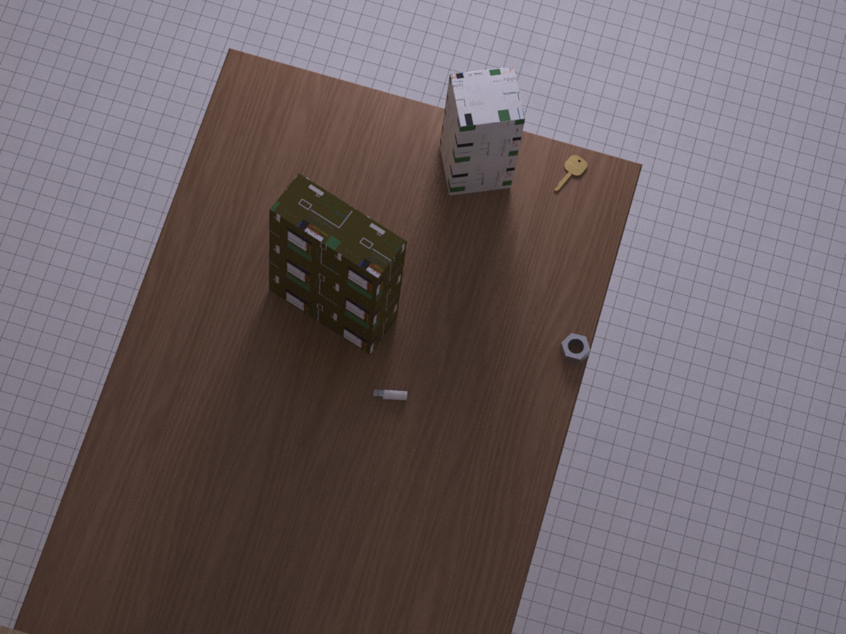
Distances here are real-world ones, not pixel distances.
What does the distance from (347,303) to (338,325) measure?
0.273 ft

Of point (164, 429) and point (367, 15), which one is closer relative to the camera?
point (164, 429)

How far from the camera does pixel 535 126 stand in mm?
3882

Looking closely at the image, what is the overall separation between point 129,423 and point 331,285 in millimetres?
302

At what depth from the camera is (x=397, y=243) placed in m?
2.765

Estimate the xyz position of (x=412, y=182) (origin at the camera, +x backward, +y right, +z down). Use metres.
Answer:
(-3.052, -0.014, -0.172)

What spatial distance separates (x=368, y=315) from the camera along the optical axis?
9.352ft

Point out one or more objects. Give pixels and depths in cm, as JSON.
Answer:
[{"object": "box", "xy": [481, 130], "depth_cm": 289.8}]

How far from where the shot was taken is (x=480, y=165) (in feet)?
9.786

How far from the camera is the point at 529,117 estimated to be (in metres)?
3.888

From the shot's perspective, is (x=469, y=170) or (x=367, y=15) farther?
(x=367, y=15)

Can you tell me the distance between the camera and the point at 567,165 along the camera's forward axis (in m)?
3.072

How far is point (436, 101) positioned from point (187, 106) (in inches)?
15.90

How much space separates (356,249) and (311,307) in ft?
0.659

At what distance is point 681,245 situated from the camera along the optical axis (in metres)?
3.811

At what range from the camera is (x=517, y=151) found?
9.733ft

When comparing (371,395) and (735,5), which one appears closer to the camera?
(371,395)

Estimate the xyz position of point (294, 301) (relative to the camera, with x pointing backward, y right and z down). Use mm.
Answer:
(-2959, -159, -19)
